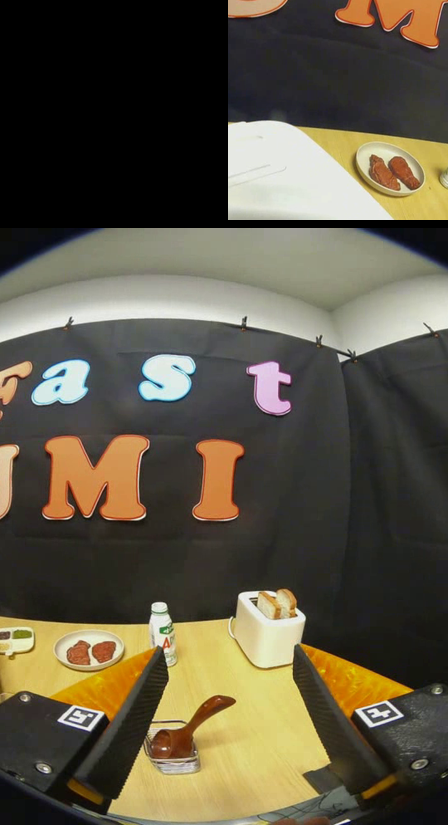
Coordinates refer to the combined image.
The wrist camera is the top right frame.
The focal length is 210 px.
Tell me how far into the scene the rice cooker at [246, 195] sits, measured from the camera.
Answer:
Approx. 164 millimeters.
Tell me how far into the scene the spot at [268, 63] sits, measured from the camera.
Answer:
Approx. 630 millimeters.
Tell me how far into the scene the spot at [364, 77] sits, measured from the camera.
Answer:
Approx. 696 millimeters.
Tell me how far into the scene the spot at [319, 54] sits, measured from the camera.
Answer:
Approx. 638 millimeters.
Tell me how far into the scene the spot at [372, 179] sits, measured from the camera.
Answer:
Approx. 449 millimeters.
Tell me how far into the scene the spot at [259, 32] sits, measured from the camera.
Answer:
Approx. 575 millimeters.
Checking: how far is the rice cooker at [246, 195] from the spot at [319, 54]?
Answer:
Approx. 559 millimeters.
